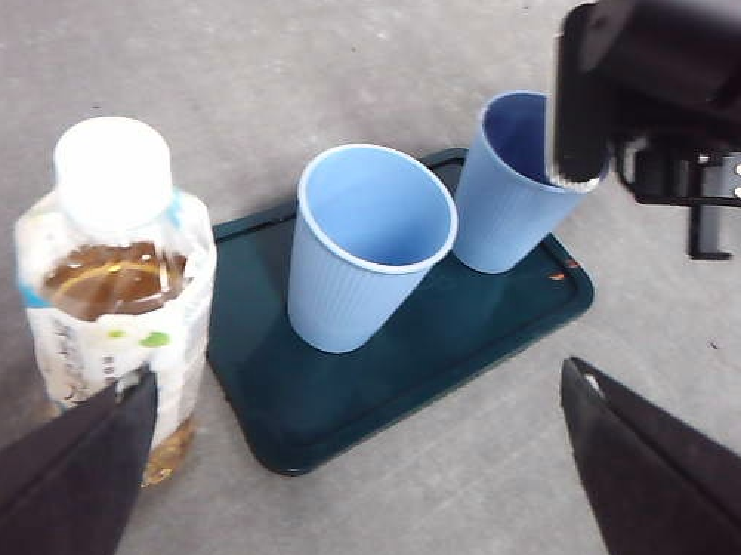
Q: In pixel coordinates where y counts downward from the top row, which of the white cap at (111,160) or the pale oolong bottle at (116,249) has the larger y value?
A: the pale oolong bottle
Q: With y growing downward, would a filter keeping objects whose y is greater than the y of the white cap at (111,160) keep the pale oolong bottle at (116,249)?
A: yes
